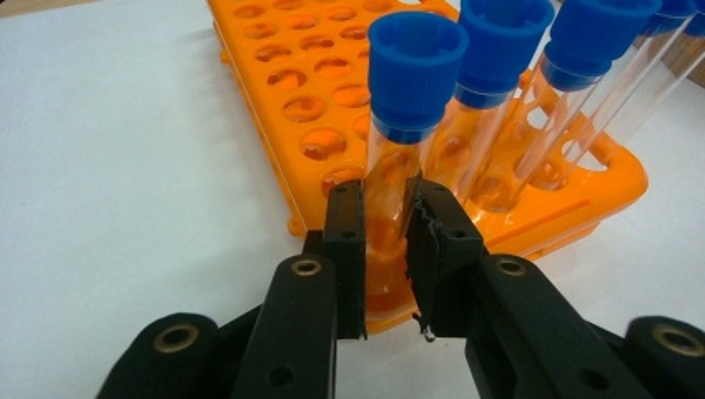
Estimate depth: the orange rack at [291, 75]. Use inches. approx. 6.6in
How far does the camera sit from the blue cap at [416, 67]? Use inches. approx. 2.0in
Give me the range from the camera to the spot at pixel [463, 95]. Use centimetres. approx. 8.4cm
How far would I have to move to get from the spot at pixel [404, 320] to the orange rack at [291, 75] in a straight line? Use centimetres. approx. 11.9cm
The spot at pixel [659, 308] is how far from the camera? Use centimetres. approx. 15.2cm
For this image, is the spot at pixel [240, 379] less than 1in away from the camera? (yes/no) no
